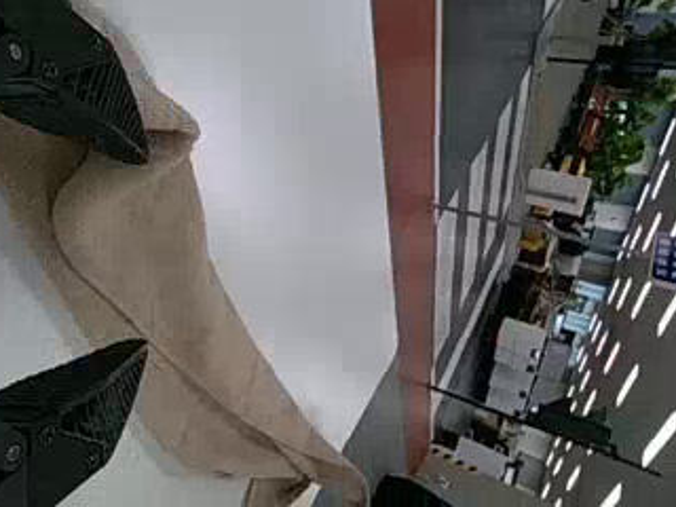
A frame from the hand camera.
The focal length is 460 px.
The camera's distance to the spot at (406, 432) is greater than its distance to the spot at (400, 87) by 8.7 feet.
The depth at the spot at (581, 138) is 32.9 feet.
A string stretched from the spot at (406, 432) to the spot at (383, 53) would measure 14.1 feet.
Going straight from the spot at (438, 341) to the spot at (581, 138) covers 23.1 feet.
From the lens, the spot at (438, 341) is about 18.0 feet away.
From the look of it, the spot at (265, 216) is 1.6 feet from the camera.
The segment joining the spot at (260, 79) and the spot at (400, 87) has a length of 7.9 feet.
